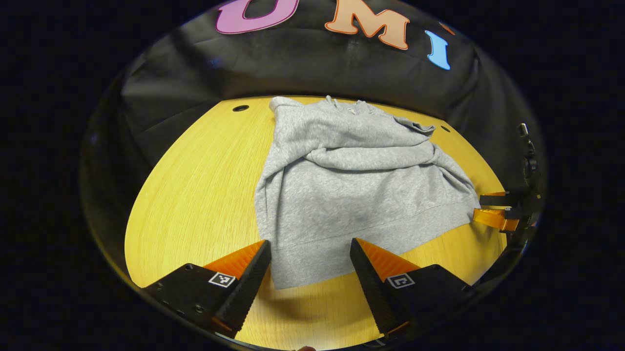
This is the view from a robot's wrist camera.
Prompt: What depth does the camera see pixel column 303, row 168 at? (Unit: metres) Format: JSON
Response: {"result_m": 0.233}

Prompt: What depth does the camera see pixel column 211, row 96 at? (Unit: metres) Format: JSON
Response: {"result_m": 0.426}

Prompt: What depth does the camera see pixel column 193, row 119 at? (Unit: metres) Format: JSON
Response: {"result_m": 0.438}

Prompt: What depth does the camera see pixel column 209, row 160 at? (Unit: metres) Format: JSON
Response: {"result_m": 0.242}

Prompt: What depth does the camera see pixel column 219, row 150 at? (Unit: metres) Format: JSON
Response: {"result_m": 0.263}

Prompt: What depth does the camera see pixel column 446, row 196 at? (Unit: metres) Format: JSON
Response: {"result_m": 0.195}

